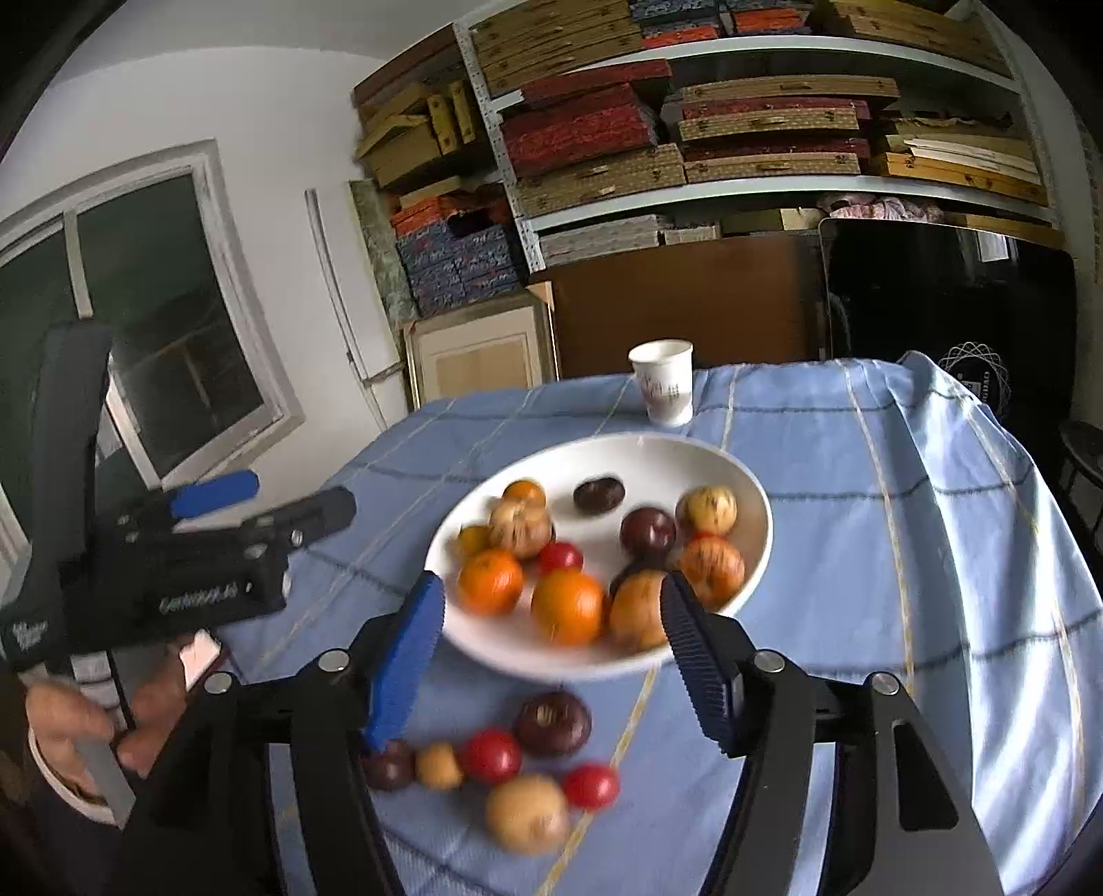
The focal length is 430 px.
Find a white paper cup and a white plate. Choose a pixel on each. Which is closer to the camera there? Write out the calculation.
White paper cup: at (662, 382), depth ≈ 44.2 cm
White plate: at (691, 453), depth ≈ 35.3 cm
Comparison: 35.3 < 44.2
Closer to the camera: white plate
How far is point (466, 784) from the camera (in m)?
0.183
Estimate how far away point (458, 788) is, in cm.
18.1
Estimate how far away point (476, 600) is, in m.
0.268
